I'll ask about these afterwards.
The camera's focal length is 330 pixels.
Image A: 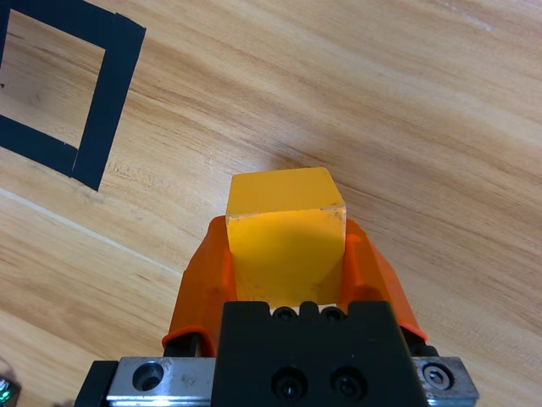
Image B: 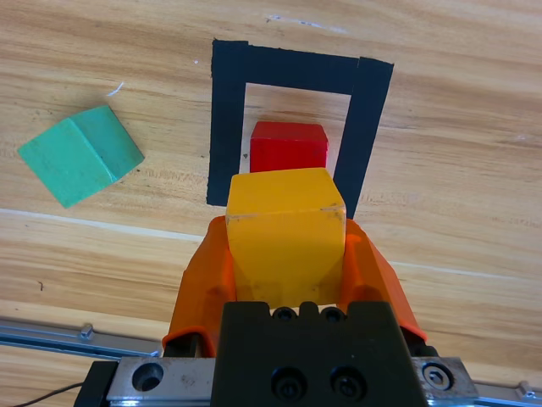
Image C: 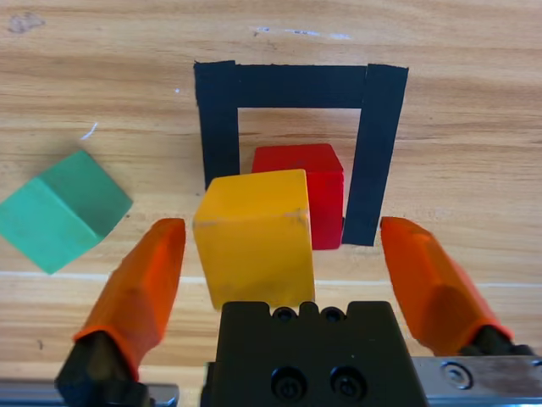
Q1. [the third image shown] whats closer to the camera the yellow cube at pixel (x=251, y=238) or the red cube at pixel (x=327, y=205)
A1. yellow cube

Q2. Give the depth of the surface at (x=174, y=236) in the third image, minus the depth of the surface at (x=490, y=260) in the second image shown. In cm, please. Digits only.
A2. -11.5

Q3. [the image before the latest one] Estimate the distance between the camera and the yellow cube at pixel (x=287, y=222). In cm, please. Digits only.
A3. 11.0

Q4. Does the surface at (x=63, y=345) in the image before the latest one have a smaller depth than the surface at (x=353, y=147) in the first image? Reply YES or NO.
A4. NO.

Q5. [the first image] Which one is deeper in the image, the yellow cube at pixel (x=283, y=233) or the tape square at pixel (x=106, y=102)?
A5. tape square

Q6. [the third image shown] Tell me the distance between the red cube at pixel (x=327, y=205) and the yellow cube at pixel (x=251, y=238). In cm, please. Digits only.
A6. 5.1

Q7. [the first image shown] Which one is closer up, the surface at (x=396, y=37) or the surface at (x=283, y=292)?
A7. surface at (x=283, y=292)

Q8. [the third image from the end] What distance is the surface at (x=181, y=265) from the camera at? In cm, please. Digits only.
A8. 21.5

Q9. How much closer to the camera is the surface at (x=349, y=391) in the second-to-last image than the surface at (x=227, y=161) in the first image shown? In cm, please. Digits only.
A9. 12.9

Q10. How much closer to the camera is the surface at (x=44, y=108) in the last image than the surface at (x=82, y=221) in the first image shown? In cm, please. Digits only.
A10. 4.9

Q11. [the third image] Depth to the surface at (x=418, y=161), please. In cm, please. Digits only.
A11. 17.9

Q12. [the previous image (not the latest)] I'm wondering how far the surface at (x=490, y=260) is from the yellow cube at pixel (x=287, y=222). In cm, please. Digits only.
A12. 20.2

